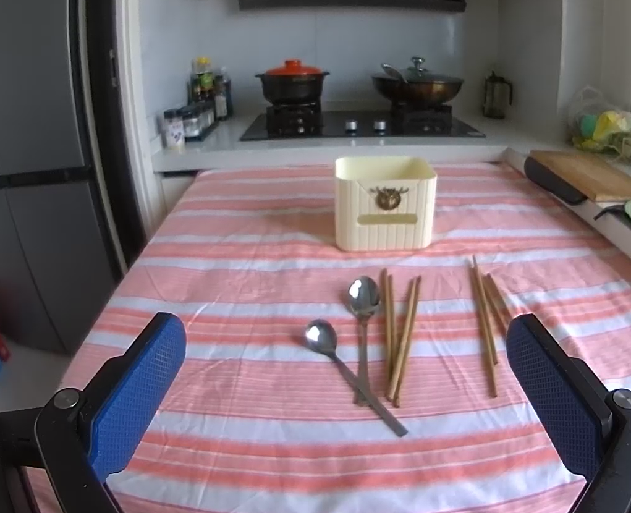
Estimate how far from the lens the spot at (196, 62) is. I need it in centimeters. About 129.1 cm from the camera.
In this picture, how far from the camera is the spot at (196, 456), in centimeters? Around 31.3 cm.
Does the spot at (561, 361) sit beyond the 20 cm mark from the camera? No.
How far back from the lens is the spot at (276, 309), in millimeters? Approximately 511 mm.
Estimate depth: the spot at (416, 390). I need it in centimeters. That's 37.6 cm.
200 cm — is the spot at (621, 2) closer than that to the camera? Yes.
